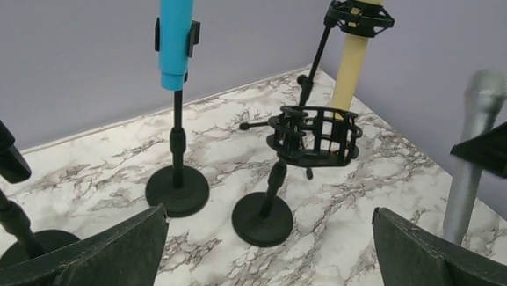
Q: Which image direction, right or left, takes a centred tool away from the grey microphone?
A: left
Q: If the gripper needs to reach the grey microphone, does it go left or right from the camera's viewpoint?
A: right
